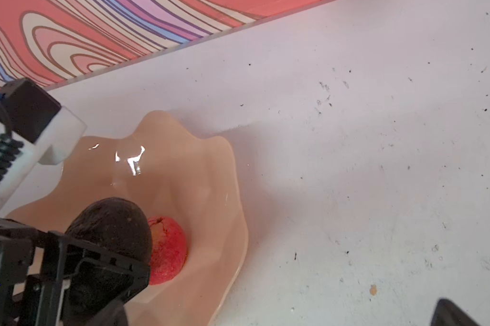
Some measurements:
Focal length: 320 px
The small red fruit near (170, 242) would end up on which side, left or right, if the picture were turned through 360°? left
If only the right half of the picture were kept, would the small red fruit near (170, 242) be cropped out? yes
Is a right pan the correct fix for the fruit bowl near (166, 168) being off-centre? no
